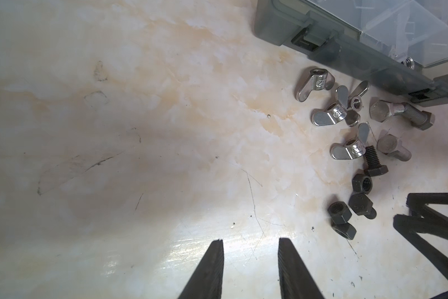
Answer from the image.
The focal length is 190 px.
Query: To push the small black hex nut at (362, 182) off the farther of the photo's left and right edges, which side of it do I poke, right or left?
Result: right
Query: If the camera turned away from the small black hex nut at (362, 182) by mistake, from which edge of the view would the small black hex nut at (362, 182) leave, left or right?
Result: right
